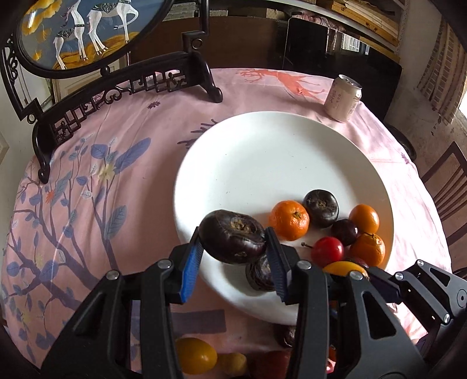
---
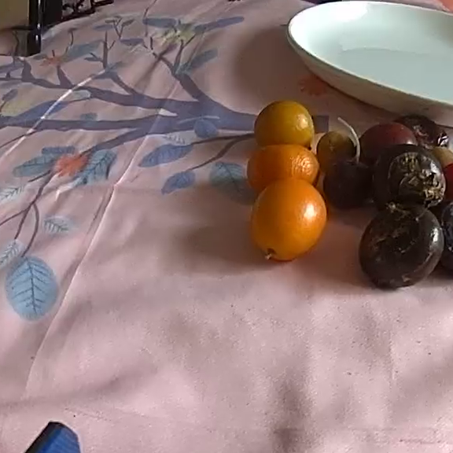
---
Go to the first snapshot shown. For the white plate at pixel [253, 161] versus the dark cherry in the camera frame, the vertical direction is up.
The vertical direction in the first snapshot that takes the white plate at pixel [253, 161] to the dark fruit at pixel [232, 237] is down.
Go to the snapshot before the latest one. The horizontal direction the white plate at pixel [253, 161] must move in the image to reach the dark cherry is right.
